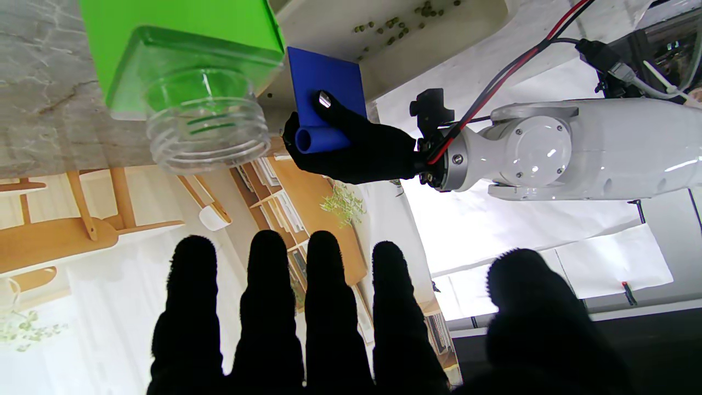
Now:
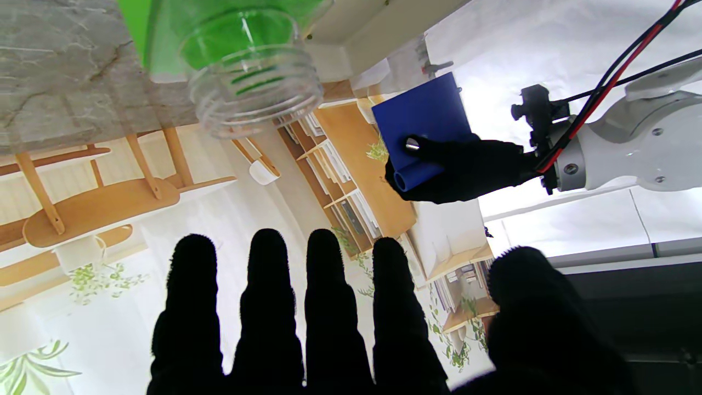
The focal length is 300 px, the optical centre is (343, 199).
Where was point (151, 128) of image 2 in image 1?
[97, 166]
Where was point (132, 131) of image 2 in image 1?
[75, 168]
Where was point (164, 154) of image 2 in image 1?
[107, 194]
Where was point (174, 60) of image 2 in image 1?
[136, 101]
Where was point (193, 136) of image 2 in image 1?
[142, 178]
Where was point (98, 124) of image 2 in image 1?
[38, 157]
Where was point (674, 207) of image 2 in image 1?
[594, 266]
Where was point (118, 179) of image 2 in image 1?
[49, 217]
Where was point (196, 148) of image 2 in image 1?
[143, 189]
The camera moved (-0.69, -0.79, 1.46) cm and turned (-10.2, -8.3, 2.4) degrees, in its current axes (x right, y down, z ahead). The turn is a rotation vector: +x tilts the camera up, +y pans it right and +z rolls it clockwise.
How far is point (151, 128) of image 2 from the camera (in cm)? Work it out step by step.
Match in image 1: (97, 166)
Lens distortion: small
Without the rotation = (97, 166) rotated by (10.2, 8.3, -2.4) degrees = (154, 125)
Parallax in x = 154 - 151 = 3 px, too small to triangulate
Estimated depth ≈ 45.7 cm
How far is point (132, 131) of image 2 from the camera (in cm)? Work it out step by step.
Match in image 1: (75, 168)
Lens distortion: small
Without the rotation = (75, 168) rotated by (10.2, 8.3, -2.4) degrees = (136, 129)
Parallax in x = 136 - 132 = 4 px, too small to triangulate
Estimated depth ≈ 44.4 cm
